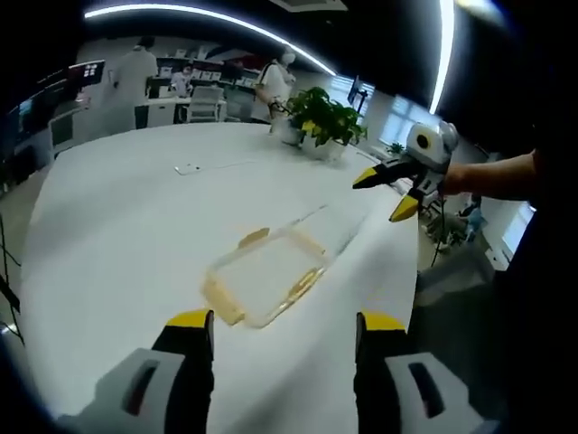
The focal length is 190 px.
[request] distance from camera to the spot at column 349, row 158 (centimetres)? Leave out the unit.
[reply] 113.1
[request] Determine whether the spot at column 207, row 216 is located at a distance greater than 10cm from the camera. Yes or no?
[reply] Yes
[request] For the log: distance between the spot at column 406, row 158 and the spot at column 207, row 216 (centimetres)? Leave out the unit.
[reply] 36.7
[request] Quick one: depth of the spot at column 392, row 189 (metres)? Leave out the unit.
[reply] 0.898
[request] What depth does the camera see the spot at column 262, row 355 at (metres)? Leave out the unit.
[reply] 0.170
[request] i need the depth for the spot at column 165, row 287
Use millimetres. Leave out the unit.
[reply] 195
